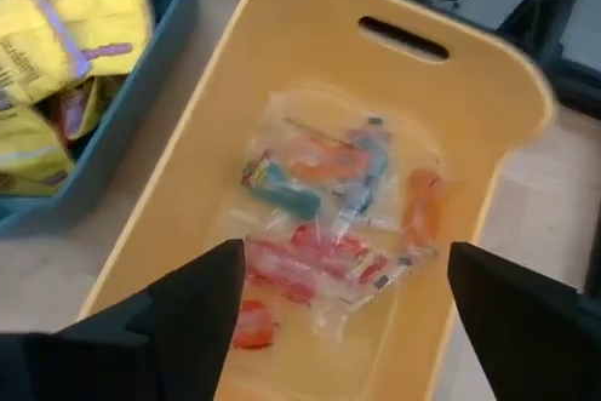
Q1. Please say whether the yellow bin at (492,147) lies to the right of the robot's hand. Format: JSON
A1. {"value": true}

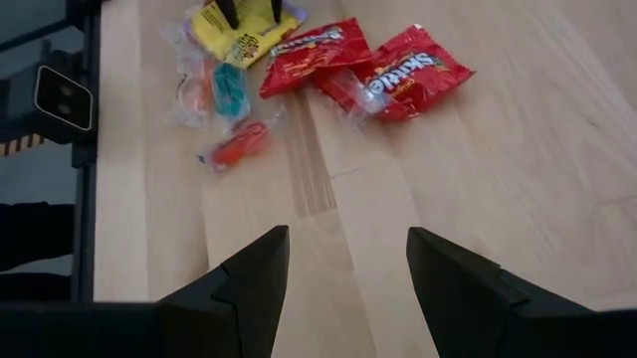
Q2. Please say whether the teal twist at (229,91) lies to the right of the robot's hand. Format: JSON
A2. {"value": false}

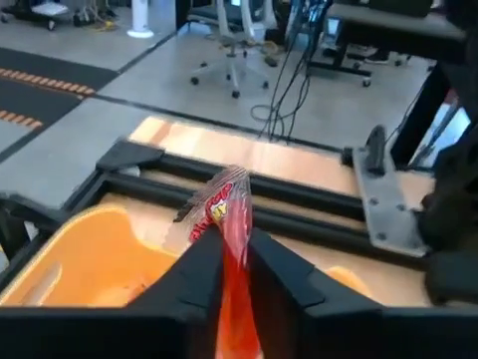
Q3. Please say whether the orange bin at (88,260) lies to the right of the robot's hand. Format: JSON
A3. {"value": false}

